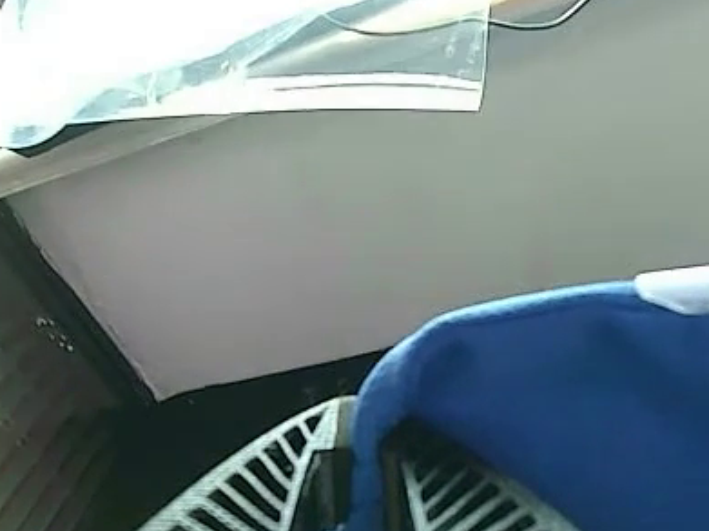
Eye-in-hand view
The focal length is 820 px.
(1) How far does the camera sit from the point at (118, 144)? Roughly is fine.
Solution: Somewhere near 64cm.
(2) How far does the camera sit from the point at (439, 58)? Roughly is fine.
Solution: Somewhere near 53cm.
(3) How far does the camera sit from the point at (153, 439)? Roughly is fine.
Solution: Somewhere near 78cm.
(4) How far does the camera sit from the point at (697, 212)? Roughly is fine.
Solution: Somewhere near 60cm.
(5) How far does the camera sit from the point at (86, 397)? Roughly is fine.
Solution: Somewhere near 77cm.
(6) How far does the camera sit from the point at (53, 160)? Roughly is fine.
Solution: Somewhere near 66cm.
